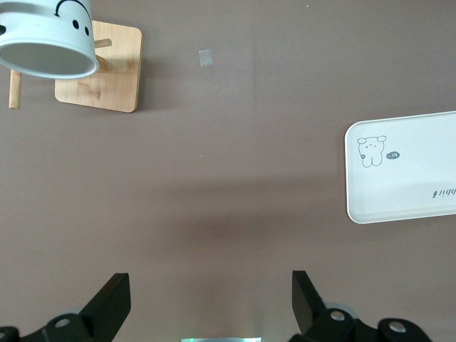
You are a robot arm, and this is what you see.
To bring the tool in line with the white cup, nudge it left.
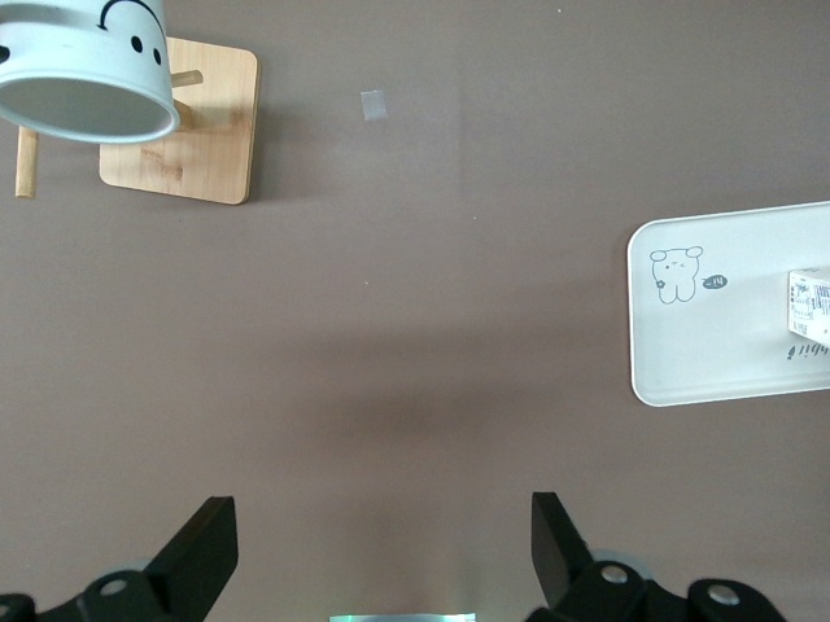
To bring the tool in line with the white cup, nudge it left.
